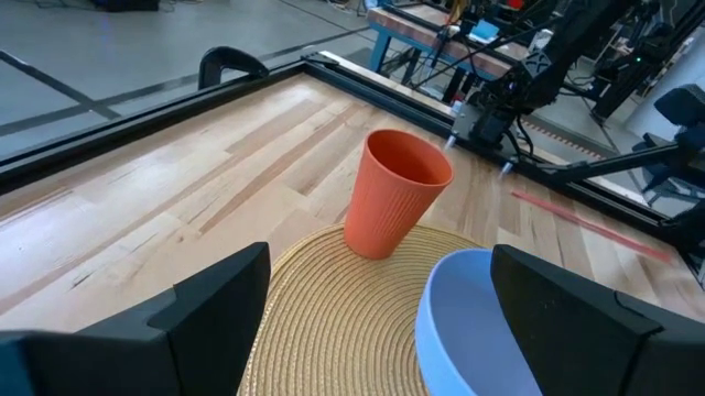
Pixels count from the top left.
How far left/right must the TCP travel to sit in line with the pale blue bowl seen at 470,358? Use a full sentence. The lateral shift required before the jaws line up with the pale blue bowl seen at 470,358 is 8.8 centimetres right.
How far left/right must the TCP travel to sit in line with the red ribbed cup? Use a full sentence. The lateral shift required before the jaws line up with the red ribbed cup is 2.2 centimetres right.
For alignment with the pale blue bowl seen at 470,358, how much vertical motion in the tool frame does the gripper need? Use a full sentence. In gripper coordinates, the vertical delta from the gripper's pointing axis to the pale blue bowl seen at 470,358 is 17.3 centimetres down.
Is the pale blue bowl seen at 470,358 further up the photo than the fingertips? No.
